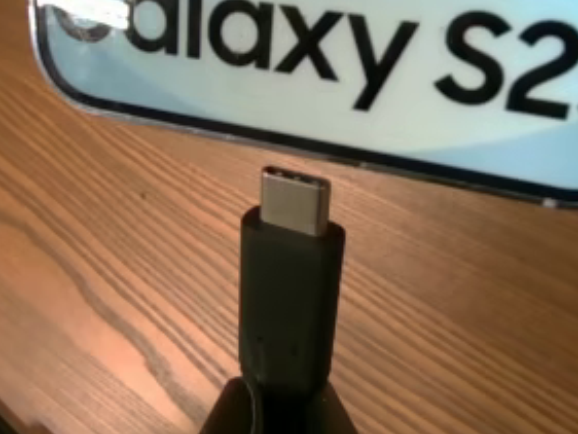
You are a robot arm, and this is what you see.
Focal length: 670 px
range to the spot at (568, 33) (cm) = 6
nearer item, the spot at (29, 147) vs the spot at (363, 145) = spot at (363, 145)
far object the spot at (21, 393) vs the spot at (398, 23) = spot at (21, 393)
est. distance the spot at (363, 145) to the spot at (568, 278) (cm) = 29
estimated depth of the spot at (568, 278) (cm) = 34
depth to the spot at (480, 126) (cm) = 7
